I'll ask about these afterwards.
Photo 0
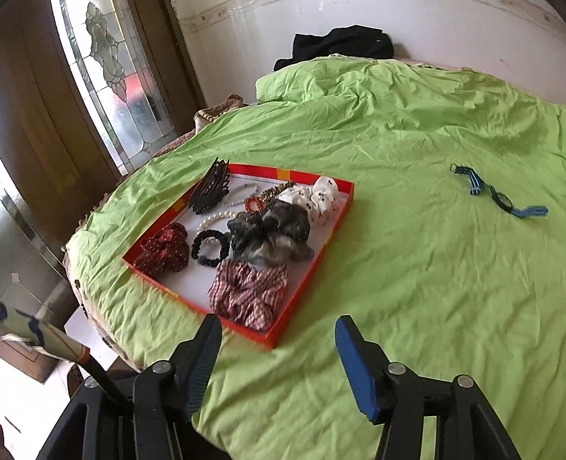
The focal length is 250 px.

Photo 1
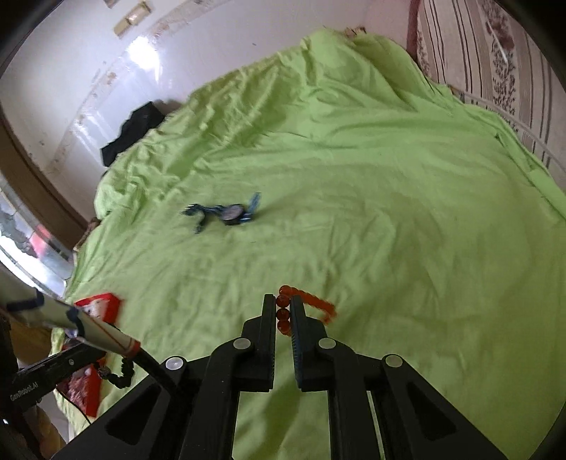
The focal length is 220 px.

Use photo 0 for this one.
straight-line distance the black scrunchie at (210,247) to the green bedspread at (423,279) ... 27.5 centimetres
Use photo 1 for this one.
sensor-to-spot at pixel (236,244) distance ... 29.7 centimetres
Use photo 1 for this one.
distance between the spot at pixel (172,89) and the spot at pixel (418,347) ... 94.8 centimetres
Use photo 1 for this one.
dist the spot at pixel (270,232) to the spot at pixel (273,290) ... 8.6 centimetres
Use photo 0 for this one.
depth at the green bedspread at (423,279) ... 24.6 centimetres
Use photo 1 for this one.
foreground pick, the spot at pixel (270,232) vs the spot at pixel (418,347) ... The spot at pixel (418,347)
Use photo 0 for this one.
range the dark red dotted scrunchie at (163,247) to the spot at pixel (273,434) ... 27.3 centimetres
